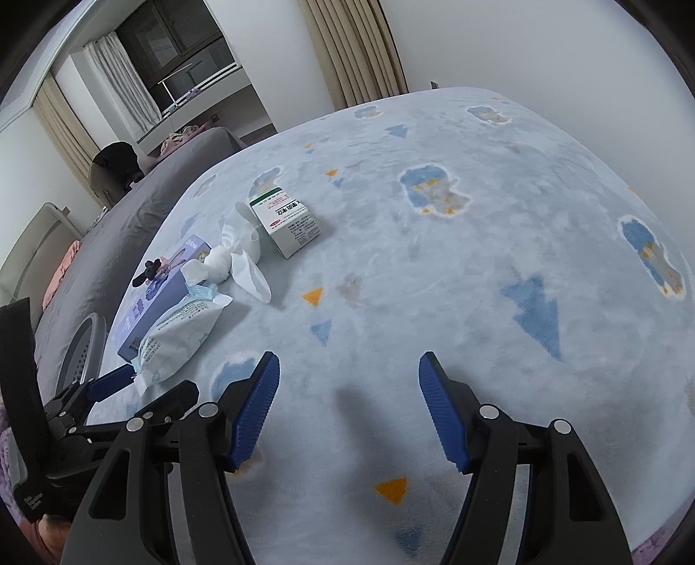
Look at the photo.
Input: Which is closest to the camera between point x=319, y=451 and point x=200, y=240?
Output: point x=319, y=451
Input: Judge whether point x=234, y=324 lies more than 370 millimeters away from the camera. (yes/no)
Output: no
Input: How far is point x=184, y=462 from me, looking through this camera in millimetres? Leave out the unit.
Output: 50
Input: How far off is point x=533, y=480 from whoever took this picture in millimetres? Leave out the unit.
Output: 53
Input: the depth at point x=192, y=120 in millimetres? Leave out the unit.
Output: 1723
